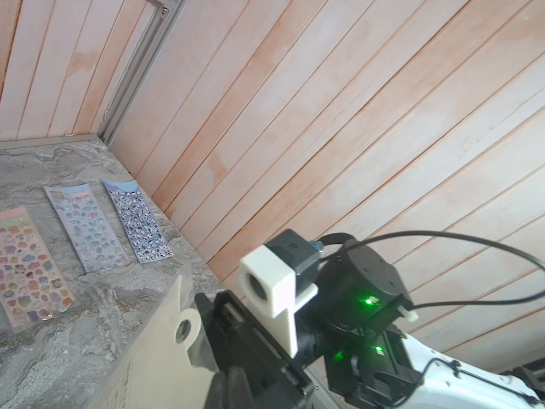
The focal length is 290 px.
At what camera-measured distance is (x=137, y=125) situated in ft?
2.433

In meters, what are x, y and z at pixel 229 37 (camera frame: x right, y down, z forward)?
(-0.097, -0.338, 0.644)

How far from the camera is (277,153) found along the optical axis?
2.249 ft

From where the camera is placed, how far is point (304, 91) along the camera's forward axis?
64.1cm

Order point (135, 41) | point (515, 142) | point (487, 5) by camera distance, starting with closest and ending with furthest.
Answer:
1. point (487, 5)
2. point (515, 142)
3. point (135, 41)

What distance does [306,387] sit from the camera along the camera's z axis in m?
0.201

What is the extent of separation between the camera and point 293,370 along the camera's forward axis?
20.8 centimetres

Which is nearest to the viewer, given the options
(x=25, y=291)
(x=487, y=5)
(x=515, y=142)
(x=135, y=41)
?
(x=25, y=291)

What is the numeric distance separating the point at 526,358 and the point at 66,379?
837mm

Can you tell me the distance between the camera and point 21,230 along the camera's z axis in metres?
0.435

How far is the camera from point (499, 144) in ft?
1.913

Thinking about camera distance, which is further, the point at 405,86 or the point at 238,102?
the point at 238,102

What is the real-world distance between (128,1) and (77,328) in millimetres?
587

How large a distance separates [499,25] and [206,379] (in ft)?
2.201

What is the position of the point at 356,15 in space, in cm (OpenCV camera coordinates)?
(14.9, -32.6, 58.6)

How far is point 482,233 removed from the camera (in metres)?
0.623

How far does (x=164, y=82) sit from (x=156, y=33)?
98mm

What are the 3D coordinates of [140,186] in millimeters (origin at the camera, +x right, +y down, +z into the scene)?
(-375, -48, 786)

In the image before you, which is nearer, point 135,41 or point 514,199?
point 514,199

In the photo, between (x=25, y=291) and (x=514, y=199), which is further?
(x=514, y=199)

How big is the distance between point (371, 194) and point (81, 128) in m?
0.708

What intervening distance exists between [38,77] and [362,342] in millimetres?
672

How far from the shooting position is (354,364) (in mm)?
277
